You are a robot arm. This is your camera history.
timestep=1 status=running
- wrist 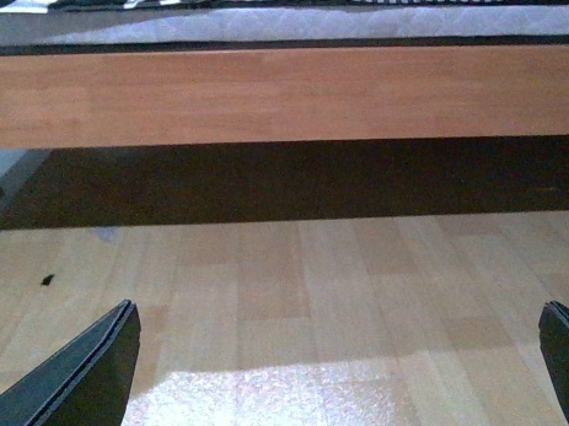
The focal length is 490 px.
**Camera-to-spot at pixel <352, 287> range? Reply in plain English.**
It's 944 mm away.

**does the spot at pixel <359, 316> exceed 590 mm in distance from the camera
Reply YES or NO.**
YES

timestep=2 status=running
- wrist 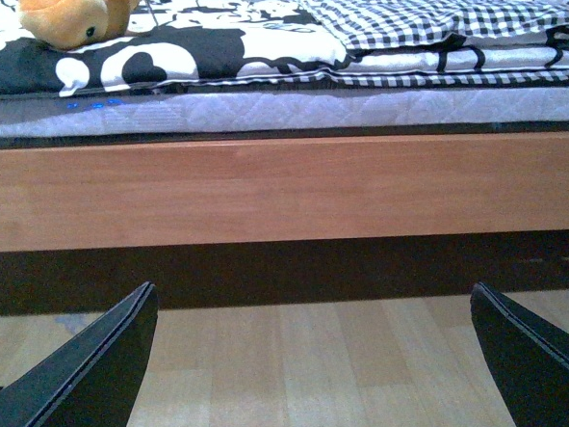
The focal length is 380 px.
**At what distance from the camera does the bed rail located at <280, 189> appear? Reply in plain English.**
Looks like 516 mm.

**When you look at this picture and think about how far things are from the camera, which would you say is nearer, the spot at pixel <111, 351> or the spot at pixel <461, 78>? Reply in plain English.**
the spot at pixel <111, 351>

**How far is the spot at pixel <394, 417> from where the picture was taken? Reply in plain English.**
Looks like 599 mm.

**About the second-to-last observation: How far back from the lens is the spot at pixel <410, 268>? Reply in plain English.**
It's roughly 985 mm from the lens.

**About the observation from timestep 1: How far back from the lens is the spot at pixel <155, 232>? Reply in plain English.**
It's 1096 mm away.

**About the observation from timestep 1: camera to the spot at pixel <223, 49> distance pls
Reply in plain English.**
I'd estimate 814 mm.

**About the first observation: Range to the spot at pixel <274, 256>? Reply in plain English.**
Its depth is about 1023 mm.

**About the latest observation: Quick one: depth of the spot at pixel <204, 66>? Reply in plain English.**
Approximately 457 mm.

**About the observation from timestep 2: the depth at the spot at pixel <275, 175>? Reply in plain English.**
I'd estimate 504 mm.

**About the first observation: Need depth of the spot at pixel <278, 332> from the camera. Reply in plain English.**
849 mm.

